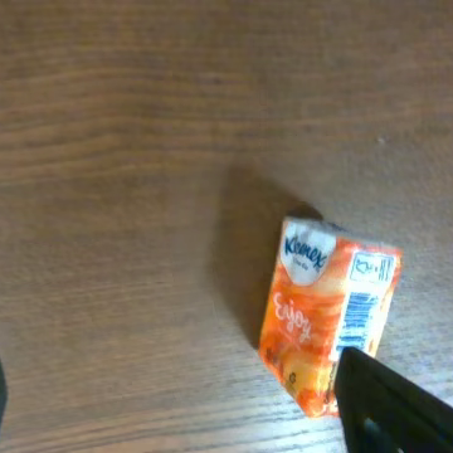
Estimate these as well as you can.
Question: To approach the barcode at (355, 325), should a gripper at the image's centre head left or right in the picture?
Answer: Right

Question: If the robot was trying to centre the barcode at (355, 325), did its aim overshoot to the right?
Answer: No

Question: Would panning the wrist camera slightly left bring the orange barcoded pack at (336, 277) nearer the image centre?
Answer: No

